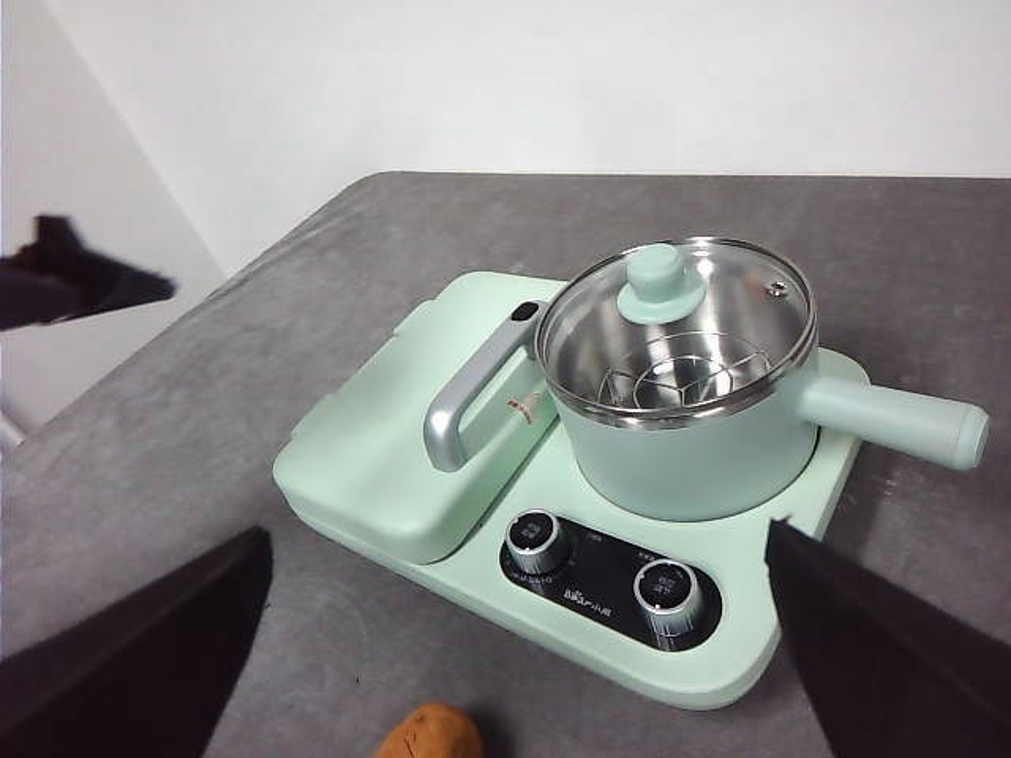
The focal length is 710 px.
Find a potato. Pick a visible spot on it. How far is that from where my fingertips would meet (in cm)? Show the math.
Where the fingertips would meet: at (523, 547), depth ≈ 12.3 cm
Potato: at (436, 730), depth ≈ 37.3 cm
Forward = object depth - fingertip depth = 37.3 - 12.3 = 25.0 cm
Right of the fingertips ≈ -4.3 cm
Down from the fingertips ≈ 15.5 cm
Total distance = √(forward² + right² + down²) = √(25.0² + (-4.3)² + 15.5²) = 29.7 cm
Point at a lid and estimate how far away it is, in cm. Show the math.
Location: (675, 332)
Edges: (542, 366), (811, 296)
Size in pixels = √((811 - 542)² + (366 - 296)²) = 278 px
Real size ≈ 15.1 cm
Distance = focal length × real size / size in pixels = 710 × 15.1 / 278 = 38.6 cm
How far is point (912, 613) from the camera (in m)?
0.089
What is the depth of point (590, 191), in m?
0.865
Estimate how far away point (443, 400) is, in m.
0.443
